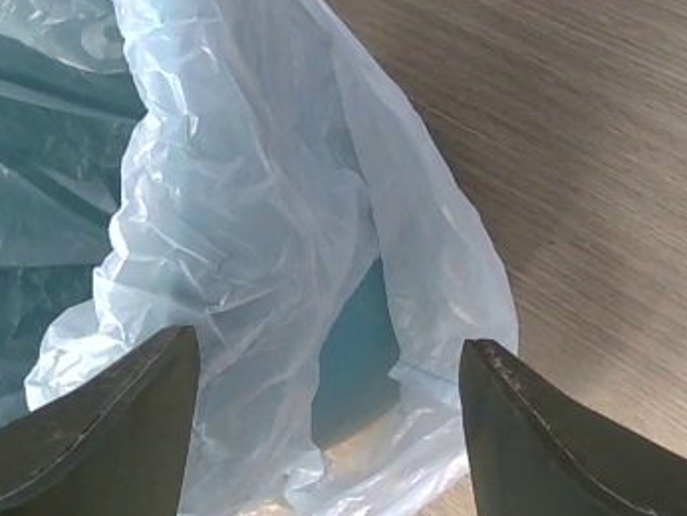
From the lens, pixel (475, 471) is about 131 millimetres away.
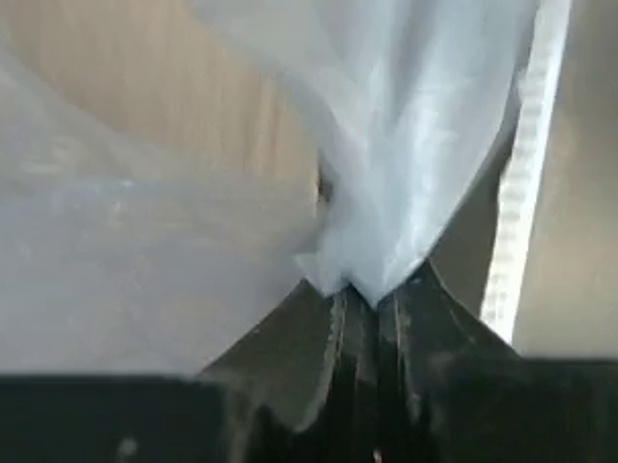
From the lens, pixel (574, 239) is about 428 millimetres away.
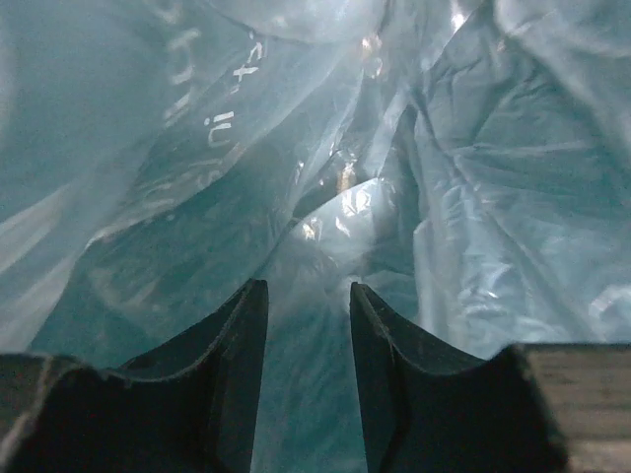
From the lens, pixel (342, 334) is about 159 millimetres away.
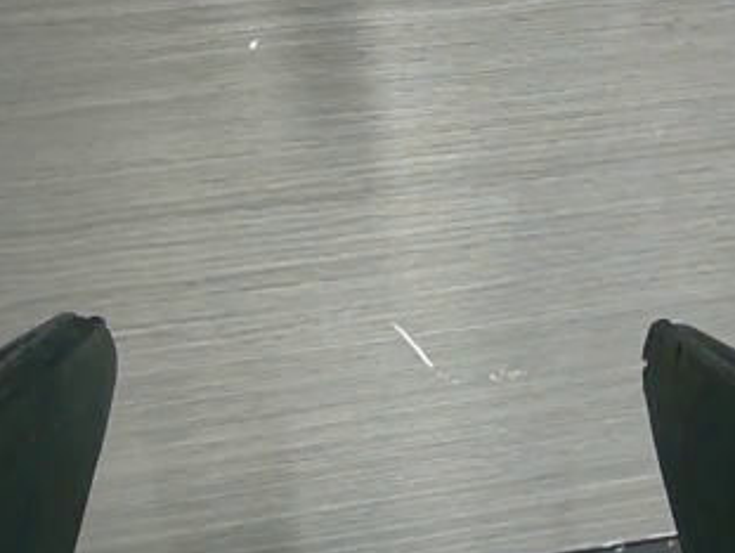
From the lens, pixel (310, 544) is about 375 millimetres away.
